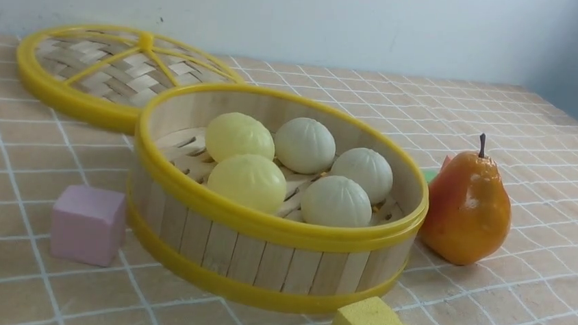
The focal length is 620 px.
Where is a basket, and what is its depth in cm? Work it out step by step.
Position in the image: (285, 265)
Edges: (137, 155), (412, 247)
Size in the image = √((412 − 137)² + (247 − 155)²) = 290 px
Actual size ≈ 19.6 cm
Depth = focal length × actual size / size in the image = 620 × 19.6 / 290 = 41.9 cm
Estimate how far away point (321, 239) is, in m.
0.376
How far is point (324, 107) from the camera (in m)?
0.550
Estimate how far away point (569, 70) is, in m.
1.192
